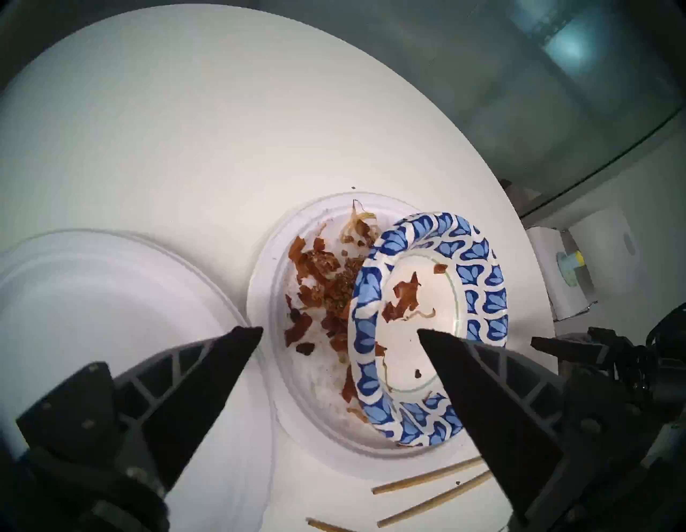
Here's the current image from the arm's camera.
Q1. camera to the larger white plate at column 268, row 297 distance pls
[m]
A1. Approximately 0.191 m.

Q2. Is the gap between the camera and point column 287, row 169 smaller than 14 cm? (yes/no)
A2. no

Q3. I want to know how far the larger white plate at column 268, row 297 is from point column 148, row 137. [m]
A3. That's roughly 0.192 m.

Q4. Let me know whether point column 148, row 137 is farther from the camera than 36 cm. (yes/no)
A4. no

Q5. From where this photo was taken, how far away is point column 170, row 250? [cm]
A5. That's 19.0 cm.

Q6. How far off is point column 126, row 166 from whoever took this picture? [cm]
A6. Roughly 19.6 cm.

